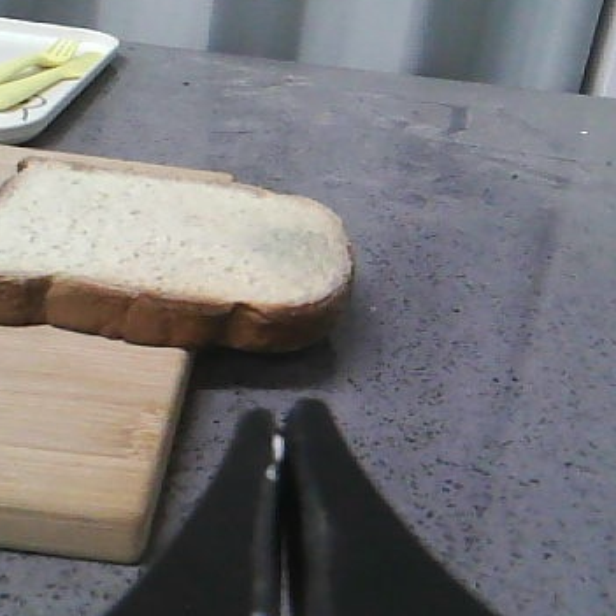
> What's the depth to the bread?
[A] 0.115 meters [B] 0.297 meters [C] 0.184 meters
B
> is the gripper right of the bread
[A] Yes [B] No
A
